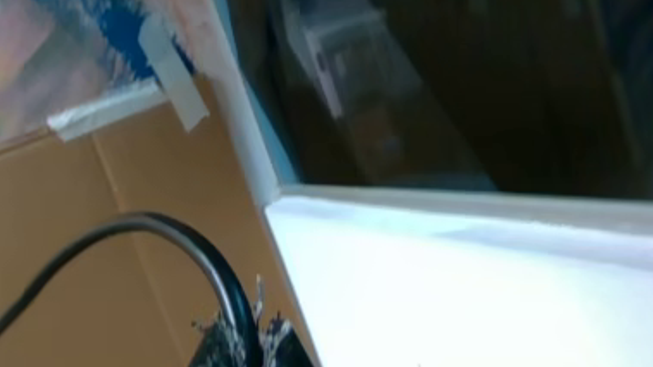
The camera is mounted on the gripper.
the spot at (516, 81) depth: 1.238 m
real distance the spot at (204, 135) to the spot at (643, 316): 0.702 m
foreground pick, the spot at (43, 362) vs the spot at (643, 316): The spot at (643, 316)
the spot at (57, 223) camera depth: 0.831 m
excess range of the spot at (204, 135) relative to the spot at (440, 366): 0.279 m
the spot at (35, 18) depth (from camera): 0.818 m
Euclidean distance the spot at (43, 362) to the spot at (35, 18): 0.545 m
